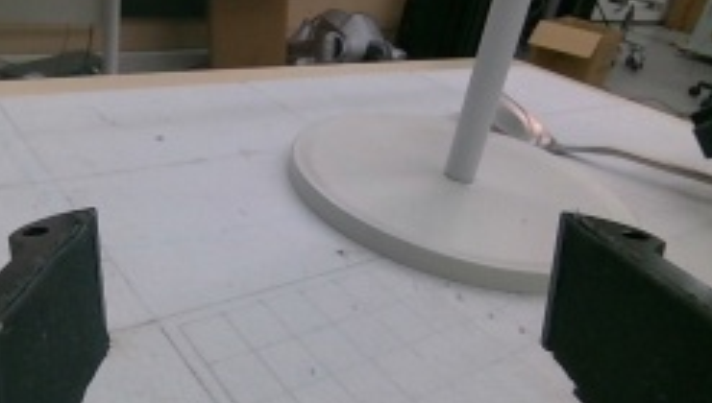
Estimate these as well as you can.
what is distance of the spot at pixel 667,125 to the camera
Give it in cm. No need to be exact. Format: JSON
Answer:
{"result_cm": 66}
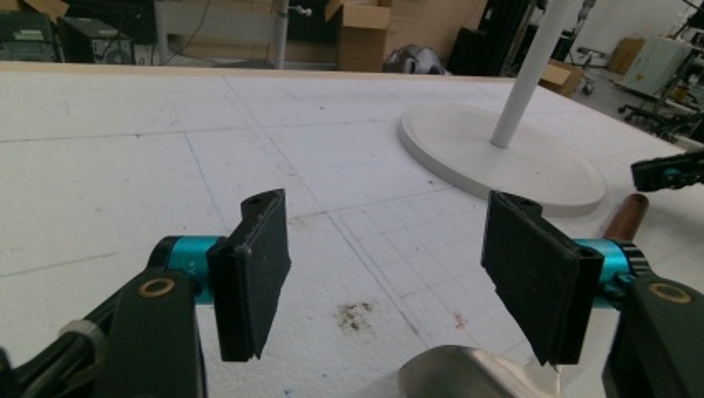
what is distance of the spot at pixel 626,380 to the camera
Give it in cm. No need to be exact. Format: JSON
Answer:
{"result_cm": 6}
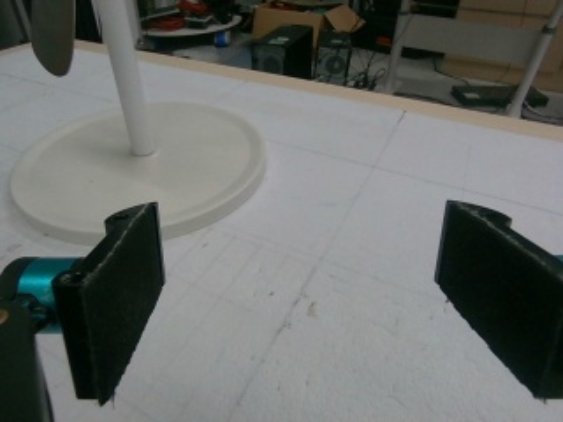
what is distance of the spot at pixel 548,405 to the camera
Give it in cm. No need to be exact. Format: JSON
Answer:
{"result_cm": 18}
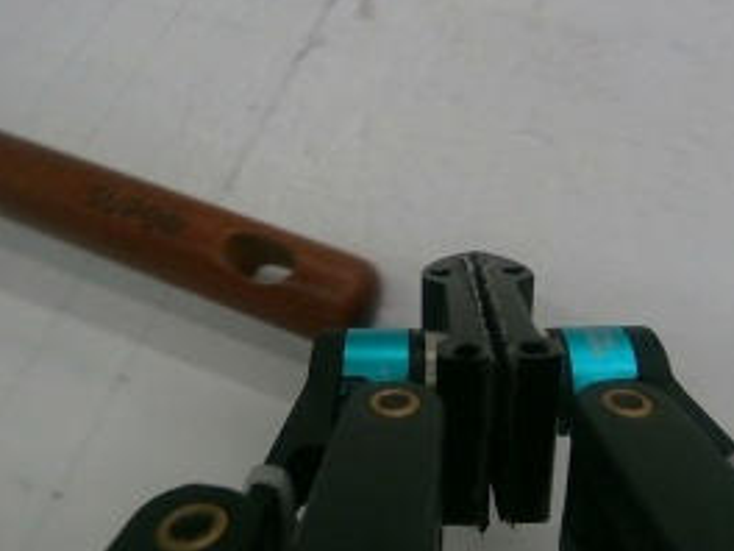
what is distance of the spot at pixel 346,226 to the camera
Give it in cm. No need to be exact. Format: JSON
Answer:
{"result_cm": 13}
